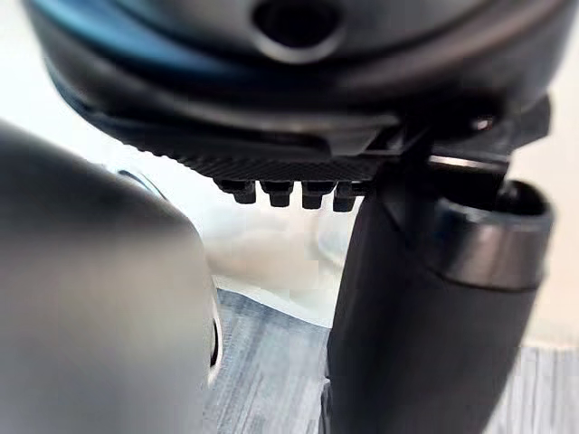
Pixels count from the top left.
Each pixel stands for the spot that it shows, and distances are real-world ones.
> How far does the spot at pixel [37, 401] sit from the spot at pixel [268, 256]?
174 mm
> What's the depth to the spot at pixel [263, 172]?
72 mm
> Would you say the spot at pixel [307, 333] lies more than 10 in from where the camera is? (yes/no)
yes
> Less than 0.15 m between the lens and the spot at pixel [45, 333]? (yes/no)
yes
